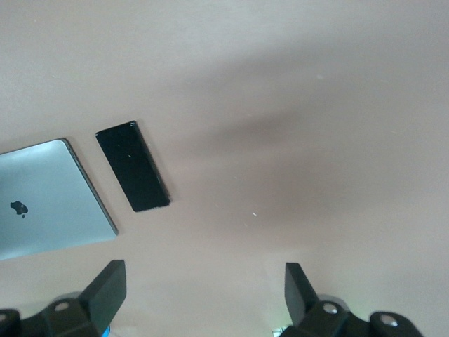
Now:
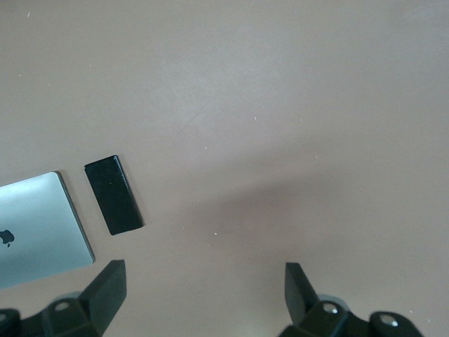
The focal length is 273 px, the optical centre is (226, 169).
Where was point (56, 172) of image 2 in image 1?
[63, 139]
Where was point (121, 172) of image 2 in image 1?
[141, 141]
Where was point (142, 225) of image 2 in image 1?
[170, 202]
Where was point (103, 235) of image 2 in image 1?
[126, 211]
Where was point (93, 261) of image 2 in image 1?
[117, 236]
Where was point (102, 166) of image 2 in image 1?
[118, 134]
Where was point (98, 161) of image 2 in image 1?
[112, 127]
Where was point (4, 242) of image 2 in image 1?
[18, 213]
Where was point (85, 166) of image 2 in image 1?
[97, 133]
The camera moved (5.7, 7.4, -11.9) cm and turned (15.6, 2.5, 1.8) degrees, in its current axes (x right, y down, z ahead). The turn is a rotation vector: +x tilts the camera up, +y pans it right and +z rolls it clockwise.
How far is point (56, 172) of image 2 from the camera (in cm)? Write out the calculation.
In image 1: (63, 139)
Lens distortion: small
Without the rotation = (63, 139) rotated by (-15.6, -2.5, -1.8) degrees = (45, 220)
Parallax in y = 220 - 172 = 48 px
Pixels from centre = 220 - 169 = 51 px
Depth = (focal length * move down - pixels from centre * move ahead) / parallax = (273 * 7.4 - 51 * (-11.9)) / 48 = (2020.2 - (-606.9)) / 48 = 2627.1 / 48 = 54.7 cm
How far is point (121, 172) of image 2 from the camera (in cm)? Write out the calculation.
In image 1: (141, 141)
Lens distortion: small
Without the rotation = (141, 141) rotated by (-15.6, -2.5, -1.8) degrees = (127, 219)
Parallax in y = 219 - 172 = 47 px
Pixels from centre = 219 - 169 = 50 px
Depth = (focal length * move down - pixels from centre * move ahead) / parallax = (273 * 7.4 - 50 * (-11.9)) / 47 = (2020.2 - (-595)) / 47 = 2615.2 / 47 = 55.6 cm
